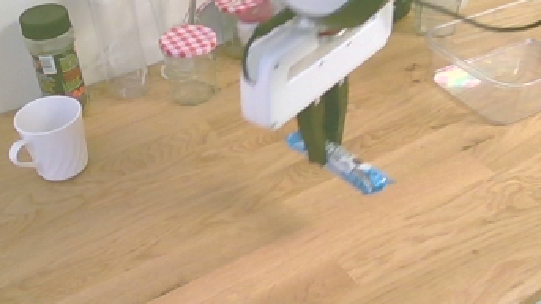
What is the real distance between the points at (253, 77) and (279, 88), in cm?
2.6
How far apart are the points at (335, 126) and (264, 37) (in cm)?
17.3
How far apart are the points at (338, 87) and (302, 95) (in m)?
0.072
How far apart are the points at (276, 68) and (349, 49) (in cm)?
11.0
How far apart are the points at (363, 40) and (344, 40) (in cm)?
3.1
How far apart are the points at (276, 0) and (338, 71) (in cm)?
9.8
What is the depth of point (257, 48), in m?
0.518
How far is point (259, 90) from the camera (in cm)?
53.4
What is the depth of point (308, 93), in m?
0.570
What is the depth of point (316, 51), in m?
0.562
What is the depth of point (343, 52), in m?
0.592
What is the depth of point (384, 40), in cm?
64.2
